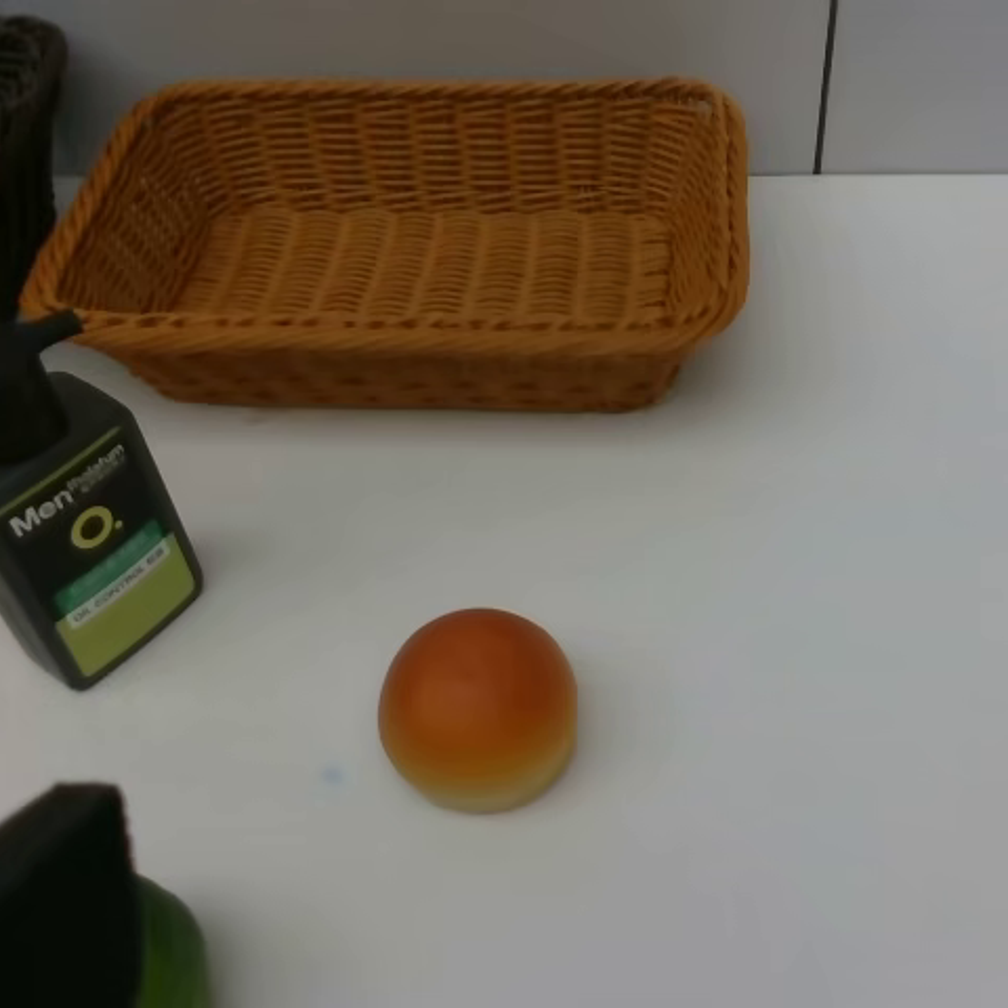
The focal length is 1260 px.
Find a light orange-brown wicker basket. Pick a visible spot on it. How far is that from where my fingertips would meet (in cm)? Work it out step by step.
Where the fingertips would meet: at (623, 837), depth: about 12.0 cm
Light orange-brown wicker basket: at (271, 242), depth: about 65.3 cm
Ahead = object depth - fingertip depth = 65.3 - 12.0 = 53.3 cm
Right of the fingertips: about -16.0 cm
Down from the fingertips: about -16.9 cm
Straight-line distance = sqrt(ahead^2 + right^2 + down^2) = sqrt(53.3^2 + (-16.0)^2 + (-16.9)^2) = 58.2 cm
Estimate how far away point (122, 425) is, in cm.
43.0
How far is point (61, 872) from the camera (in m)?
0.105
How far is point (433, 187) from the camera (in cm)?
65.6
